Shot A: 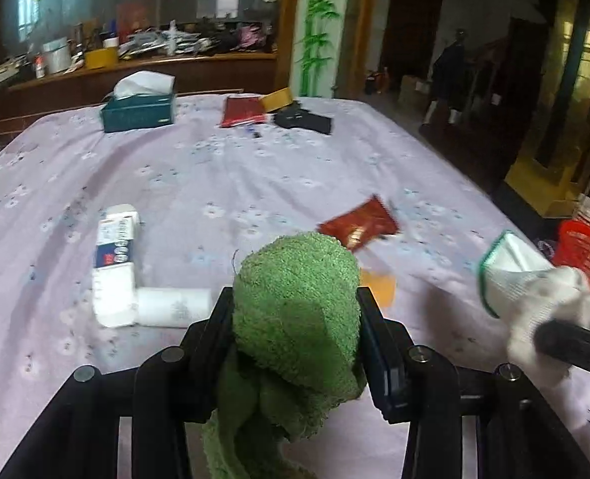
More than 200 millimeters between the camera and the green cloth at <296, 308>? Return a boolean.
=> false
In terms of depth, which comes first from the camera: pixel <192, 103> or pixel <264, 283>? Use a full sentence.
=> Checking pixel <192, 103> against pixel <264, 283>, the one with less depth is pixel <264, 283>.
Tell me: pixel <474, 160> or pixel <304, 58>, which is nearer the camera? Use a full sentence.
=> Between pixel <474, 160> and pixel <304, 58>, the one more in the foreground is pixel <304, 58>.
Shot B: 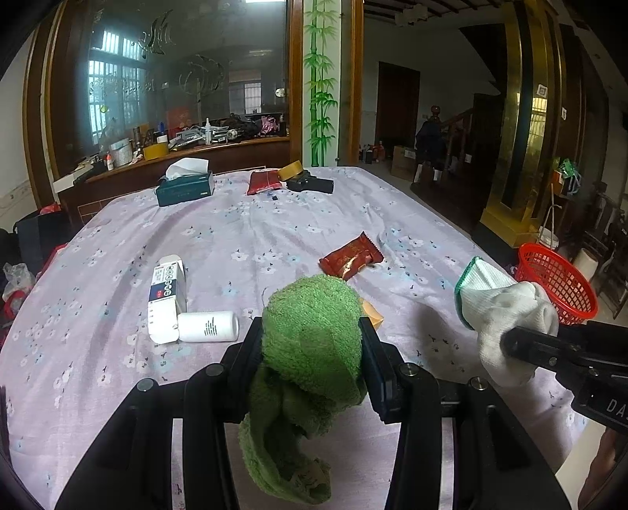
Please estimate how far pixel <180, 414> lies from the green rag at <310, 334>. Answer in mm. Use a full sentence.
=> Pixel <180, 414> and the green rag at <310, 334> sit about 58 millimeters from each other.
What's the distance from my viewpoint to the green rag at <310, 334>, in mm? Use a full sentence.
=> The green rag at <310, 334> appears at a camera distance of 91 millimeters.
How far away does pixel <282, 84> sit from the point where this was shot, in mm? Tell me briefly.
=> The picture puts pixel <282, 84> at a depth of 828 millimeters.
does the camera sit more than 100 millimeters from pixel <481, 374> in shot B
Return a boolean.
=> true
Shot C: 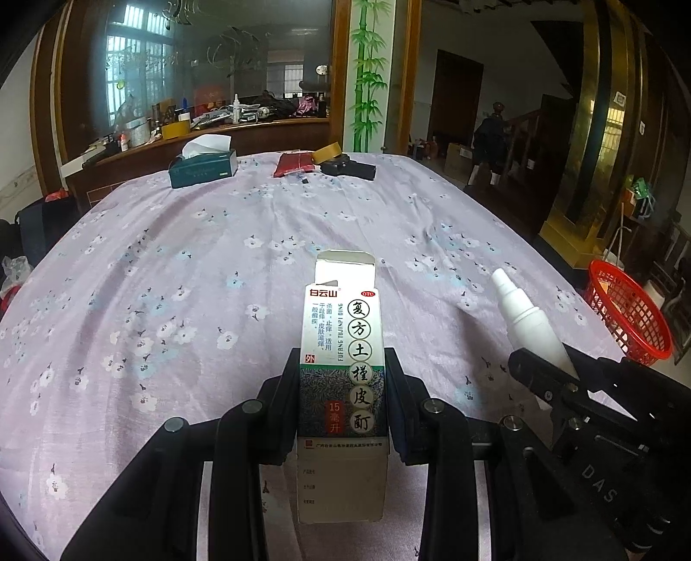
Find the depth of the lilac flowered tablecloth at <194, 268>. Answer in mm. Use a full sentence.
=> The lilac flowered tablecloth at <194, 268> sits 259 millimeters from the camera.
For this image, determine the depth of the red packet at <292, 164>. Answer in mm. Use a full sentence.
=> In camera coordinates, the red packet at <292, 164> has a depth of 530 millimeters.
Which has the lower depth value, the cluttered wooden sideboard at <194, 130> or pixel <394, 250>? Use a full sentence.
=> Of the cluttered wooden sideboard at <194, 130> and pixel <394, 250>, nearest the camera position is pixel <394, 250>.
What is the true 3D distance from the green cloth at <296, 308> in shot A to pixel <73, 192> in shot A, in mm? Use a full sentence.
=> The green cloth at <296, 308> in shot A and pixel <73, 192> in shot A are 387 millimeters apart.
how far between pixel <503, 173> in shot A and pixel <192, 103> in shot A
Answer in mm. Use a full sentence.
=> A straight line from pixel <503, 173> in shot A to pixel <192, 103> in shot A would be 2354 millimeters long.
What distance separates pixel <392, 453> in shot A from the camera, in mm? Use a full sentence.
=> Pixel <392, 453> in shot A has a depth from the camera of 155 millimeters.
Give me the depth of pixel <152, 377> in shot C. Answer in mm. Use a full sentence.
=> Looking through the camera, pixel <152, 377> in shot C is about 155 millimeters away.
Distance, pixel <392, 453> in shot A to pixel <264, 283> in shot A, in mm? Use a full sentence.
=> The 3D distance between pixel <392, 453> in shot A and pixel <264, 283> in shot A comes to 154 millimeters.
